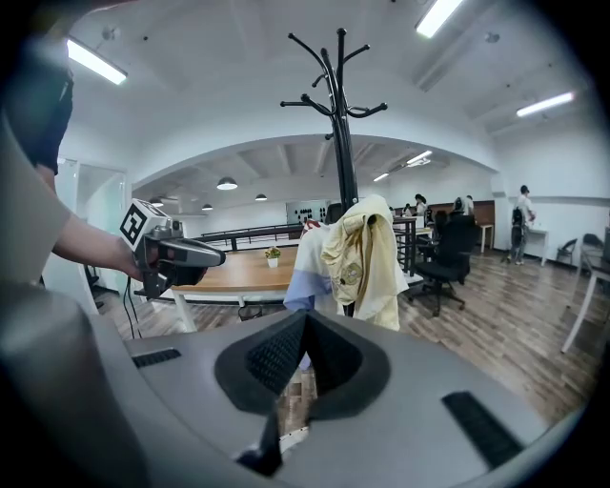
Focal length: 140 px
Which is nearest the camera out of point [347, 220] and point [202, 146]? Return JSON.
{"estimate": "point [347, 220]"}
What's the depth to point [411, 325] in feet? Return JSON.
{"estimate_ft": 3.7}
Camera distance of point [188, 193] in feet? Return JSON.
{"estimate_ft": 16.9}
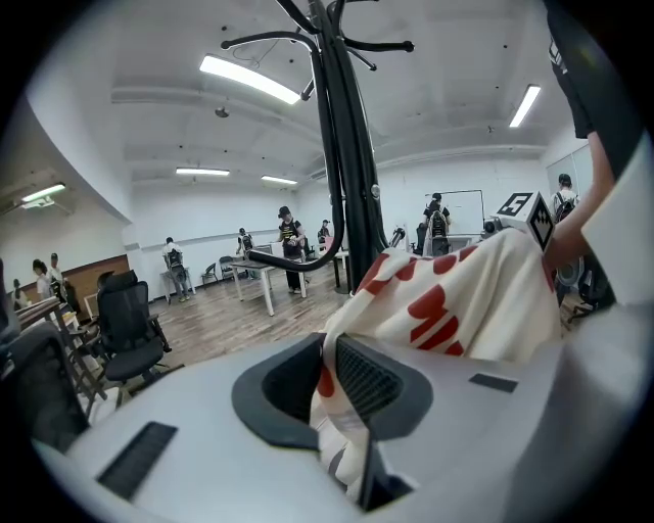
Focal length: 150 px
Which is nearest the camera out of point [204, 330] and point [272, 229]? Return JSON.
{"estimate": "point [204, 330]"}
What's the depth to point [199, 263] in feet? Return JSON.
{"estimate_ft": 12.0}
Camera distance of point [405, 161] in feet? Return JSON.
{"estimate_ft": 10.7}
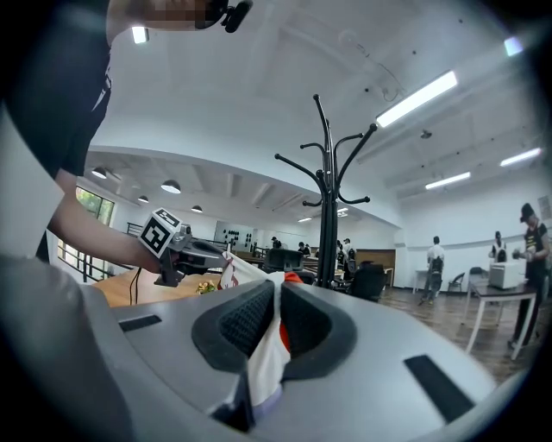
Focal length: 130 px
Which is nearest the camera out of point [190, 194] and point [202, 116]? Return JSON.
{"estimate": "point [202, 116]"}
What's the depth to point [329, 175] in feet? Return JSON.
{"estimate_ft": 1.3}
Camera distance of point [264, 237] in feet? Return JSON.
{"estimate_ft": 21.1}
